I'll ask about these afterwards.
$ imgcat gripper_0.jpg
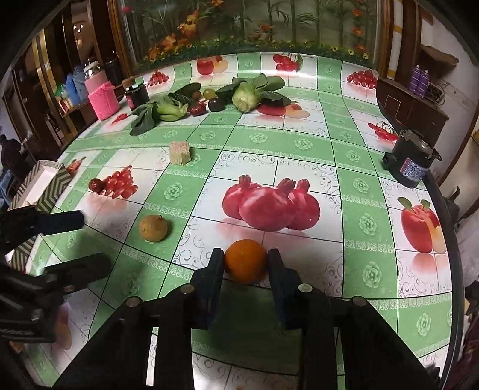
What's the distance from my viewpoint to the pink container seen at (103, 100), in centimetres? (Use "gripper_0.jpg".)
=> ~33 centimeters.
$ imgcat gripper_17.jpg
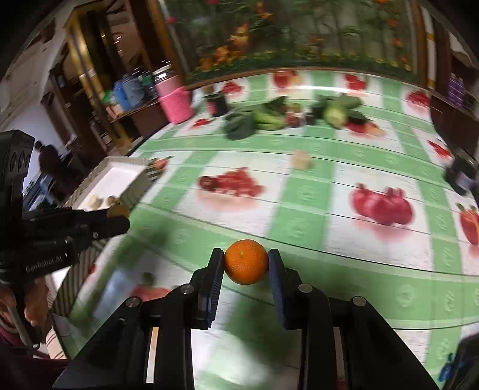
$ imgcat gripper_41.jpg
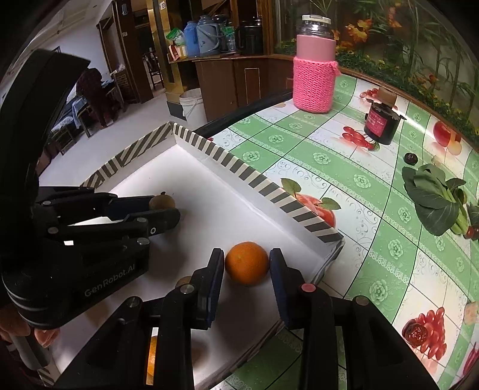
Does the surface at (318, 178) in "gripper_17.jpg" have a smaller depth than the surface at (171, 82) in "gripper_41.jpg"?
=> Yes.
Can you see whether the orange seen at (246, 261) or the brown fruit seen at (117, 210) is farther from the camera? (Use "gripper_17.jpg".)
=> The brown fruit.
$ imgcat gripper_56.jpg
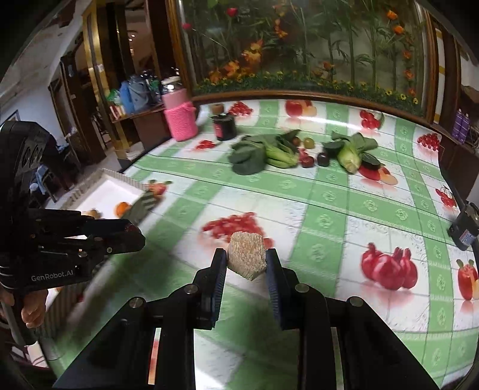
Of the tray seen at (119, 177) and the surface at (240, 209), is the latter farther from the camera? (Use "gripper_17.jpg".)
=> No.
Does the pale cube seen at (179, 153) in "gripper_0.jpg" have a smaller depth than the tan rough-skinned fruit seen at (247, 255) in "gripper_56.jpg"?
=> No.
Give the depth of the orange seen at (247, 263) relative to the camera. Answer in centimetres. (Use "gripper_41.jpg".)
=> ~11 centimeters.
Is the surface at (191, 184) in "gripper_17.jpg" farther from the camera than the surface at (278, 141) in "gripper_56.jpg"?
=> No.
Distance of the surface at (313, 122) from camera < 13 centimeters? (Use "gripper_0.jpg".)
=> No.
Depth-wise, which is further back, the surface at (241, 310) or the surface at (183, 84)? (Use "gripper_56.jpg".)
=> The surface at (183, 84).
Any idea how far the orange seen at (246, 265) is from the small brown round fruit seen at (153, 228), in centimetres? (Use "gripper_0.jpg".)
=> ~8 centimeters.
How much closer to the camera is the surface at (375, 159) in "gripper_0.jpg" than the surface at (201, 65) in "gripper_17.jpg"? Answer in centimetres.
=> 89 centimeters.
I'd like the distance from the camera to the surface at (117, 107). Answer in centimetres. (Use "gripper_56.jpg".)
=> ~139 centimeters.
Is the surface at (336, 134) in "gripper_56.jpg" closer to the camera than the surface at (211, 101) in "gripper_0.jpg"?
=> No.
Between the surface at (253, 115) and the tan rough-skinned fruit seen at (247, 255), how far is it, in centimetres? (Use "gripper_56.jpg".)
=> ~49 centimeters.
